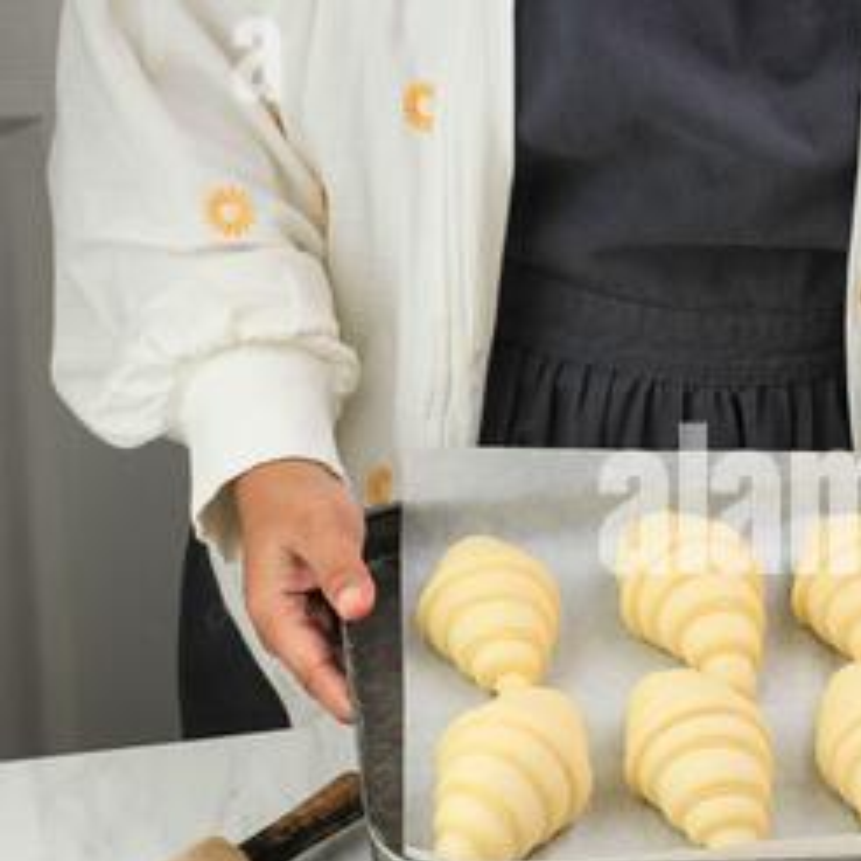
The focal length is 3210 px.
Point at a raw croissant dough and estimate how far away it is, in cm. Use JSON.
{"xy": [694, 596], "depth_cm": 141.0}
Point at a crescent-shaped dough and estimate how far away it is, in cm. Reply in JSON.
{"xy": [701, 757], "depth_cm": 131.5}
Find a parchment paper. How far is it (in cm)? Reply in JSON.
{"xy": [796, 659], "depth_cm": 146.2}
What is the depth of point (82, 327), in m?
1.59
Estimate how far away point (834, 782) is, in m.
1.37
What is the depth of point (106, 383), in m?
1.57
